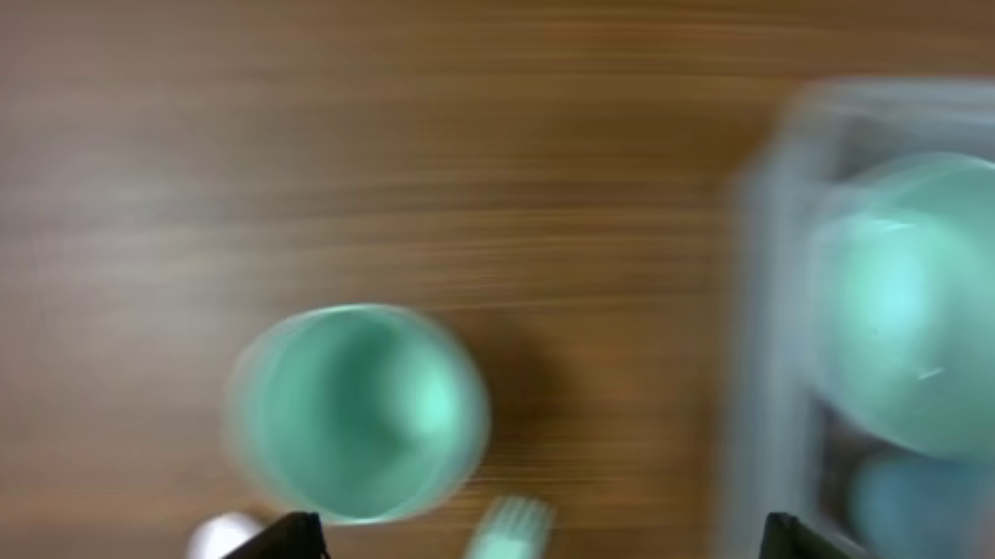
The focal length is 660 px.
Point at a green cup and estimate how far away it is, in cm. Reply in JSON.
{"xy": [358, 392], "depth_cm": 26.9}
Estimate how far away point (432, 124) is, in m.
0.31
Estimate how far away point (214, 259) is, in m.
0.30
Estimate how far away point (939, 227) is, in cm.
29.4
